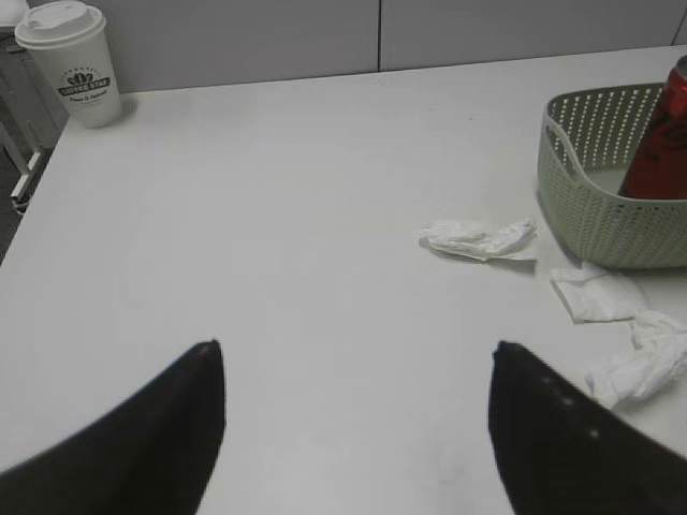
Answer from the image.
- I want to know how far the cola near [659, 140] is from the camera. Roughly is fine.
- It's roughly 414 millimeters from the lens.
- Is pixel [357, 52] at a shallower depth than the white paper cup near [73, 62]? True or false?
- False.
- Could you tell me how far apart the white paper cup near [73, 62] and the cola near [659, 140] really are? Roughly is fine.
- About 559 millimeters.
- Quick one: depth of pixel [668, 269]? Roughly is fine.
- I'd estimate 458 millimeters.
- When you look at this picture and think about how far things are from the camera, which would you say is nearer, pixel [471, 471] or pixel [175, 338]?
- Pixel [471, 471] is the nearer one.
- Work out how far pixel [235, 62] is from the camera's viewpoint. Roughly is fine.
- Looks like 667 millimeters.
